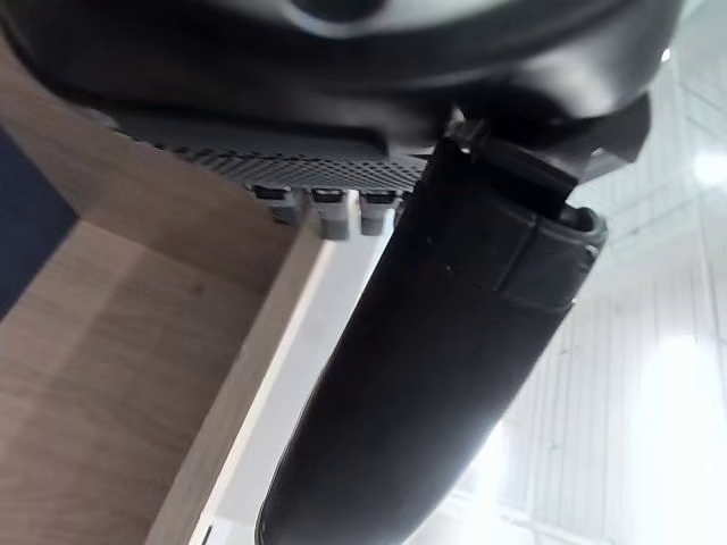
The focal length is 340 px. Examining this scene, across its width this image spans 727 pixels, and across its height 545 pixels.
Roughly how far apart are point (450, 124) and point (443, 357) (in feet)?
0.115

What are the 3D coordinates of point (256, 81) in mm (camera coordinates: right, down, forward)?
(-15, -26, 43)

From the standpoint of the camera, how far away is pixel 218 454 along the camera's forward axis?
0.149 metres

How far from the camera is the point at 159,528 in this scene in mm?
142

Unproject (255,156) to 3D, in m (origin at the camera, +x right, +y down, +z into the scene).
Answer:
(-0.023, -0.026, 0.065)

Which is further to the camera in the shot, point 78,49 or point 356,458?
point 356,458

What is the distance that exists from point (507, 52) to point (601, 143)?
24mm

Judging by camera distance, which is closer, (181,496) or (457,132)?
(457,132)

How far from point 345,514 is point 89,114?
0.082 meters

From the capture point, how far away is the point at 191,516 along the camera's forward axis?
0.460ft

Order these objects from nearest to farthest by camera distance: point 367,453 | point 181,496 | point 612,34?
point 612,34 → point 367,453 → point 181,496

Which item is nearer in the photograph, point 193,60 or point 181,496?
point 193,60

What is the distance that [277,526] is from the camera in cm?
7.2

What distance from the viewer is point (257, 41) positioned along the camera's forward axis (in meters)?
0.038

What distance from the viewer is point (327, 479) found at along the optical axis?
65 mm

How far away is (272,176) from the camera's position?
8.3 cm

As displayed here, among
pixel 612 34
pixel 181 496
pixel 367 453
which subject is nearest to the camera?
pixel 612 34

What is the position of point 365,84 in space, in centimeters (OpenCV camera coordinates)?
(-0.1, -2.6, 4.3)

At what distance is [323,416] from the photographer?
62 millimetres

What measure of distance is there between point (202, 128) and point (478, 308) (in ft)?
0.165

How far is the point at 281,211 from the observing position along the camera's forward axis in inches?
5.08

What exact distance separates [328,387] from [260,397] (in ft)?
0.375
